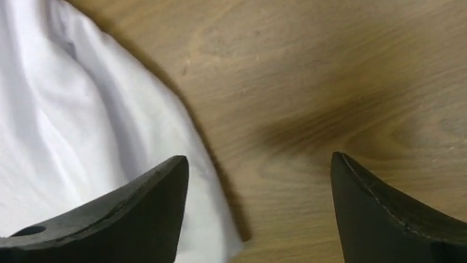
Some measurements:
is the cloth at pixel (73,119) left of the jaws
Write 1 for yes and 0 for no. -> 1
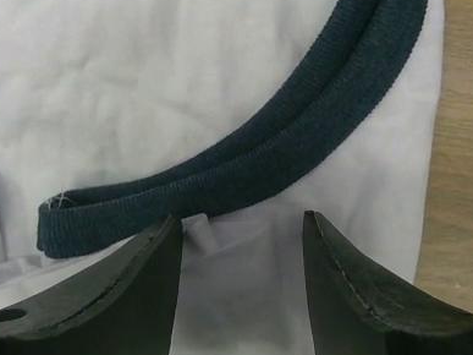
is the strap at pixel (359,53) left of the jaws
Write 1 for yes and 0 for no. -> 0
